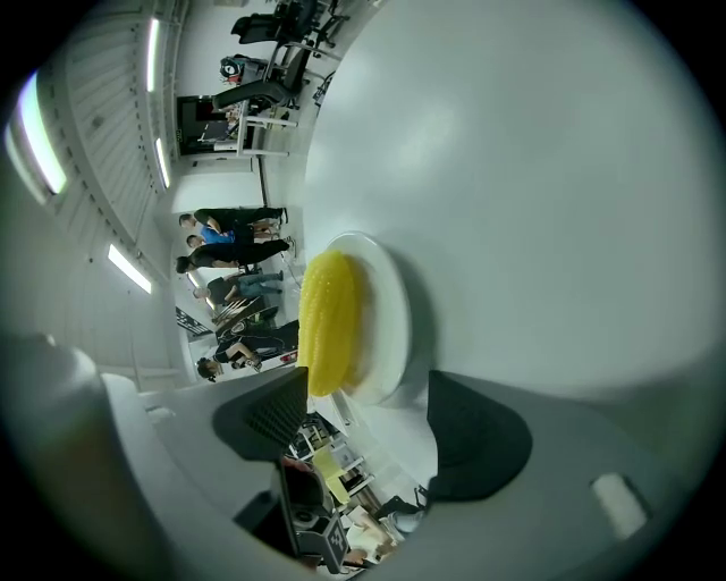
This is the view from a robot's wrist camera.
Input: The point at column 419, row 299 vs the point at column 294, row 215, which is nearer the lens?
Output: The point at column 419, row 299
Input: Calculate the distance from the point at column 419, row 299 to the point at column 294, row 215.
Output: 242.5 centimetres
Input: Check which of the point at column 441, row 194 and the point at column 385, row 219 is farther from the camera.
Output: The point at column 385, row 219
